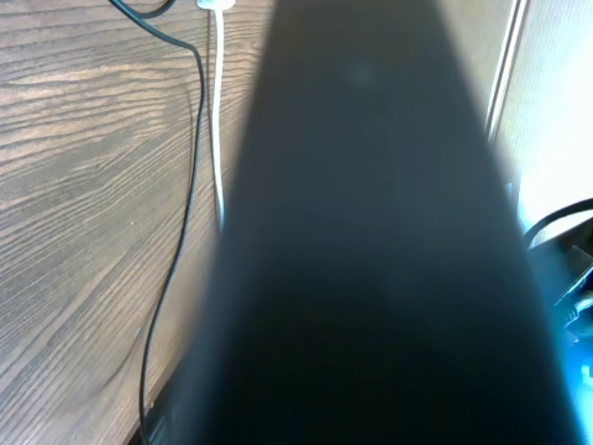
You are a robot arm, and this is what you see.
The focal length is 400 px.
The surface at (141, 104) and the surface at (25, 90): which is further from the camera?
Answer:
surface at (141, 104)
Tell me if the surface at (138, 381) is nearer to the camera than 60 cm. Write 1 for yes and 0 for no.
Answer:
1
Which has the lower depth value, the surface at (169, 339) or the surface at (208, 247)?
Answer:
surface at (169, 339)
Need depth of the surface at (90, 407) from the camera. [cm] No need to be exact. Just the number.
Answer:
36
